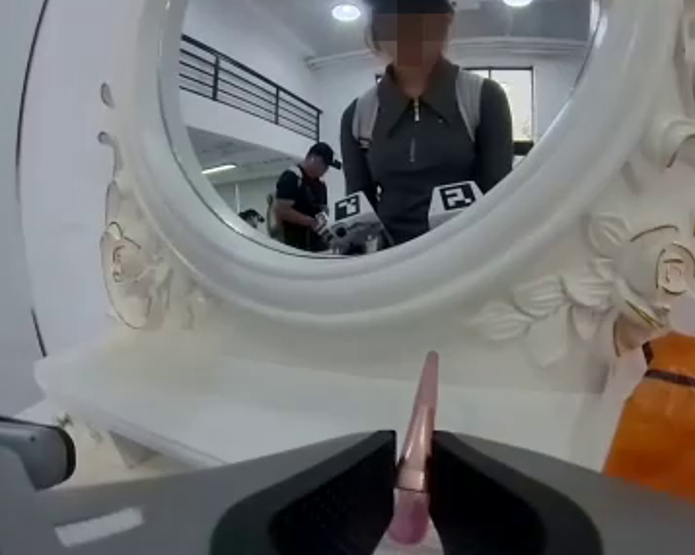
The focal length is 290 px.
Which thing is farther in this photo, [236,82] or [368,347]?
[236,82]

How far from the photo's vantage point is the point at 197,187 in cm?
29.7

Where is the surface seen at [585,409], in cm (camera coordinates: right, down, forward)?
(16.1, 9.3, 14.9)

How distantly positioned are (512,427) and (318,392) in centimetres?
15.1

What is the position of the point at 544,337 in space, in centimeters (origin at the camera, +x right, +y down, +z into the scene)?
(13.3, 4.1, 17.0)

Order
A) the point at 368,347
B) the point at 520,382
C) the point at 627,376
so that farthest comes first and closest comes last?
the point at 368,347, the point at 520,382, the point at 627,376

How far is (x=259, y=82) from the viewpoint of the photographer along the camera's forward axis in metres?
3.921

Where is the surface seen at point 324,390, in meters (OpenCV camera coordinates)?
(-0.021, 0.092, 0.235)

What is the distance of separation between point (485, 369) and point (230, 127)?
4510 mm

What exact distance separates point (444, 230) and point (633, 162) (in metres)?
0.130

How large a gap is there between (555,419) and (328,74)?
5401 mm

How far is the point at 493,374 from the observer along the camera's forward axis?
18.8 cm

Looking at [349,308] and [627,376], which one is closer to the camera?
[627,376]

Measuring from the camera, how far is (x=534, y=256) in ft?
0.517

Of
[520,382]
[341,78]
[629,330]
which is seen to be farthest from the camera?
[341,78]

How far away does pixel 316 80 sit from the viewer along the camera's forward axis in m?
4.467

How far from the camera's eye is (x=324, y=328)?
0.227m

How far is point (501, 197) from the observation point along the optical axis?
157mm

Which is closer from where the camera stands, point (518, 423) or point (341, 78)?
point (518, 423)

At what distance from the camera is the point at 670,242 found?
114 millimetres

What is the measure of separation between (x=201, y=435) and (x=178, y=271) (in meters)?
0.181

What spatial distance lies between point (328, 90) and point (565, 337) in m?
5.252

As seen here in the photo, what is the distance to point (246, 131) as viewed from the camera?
3979 millimetres
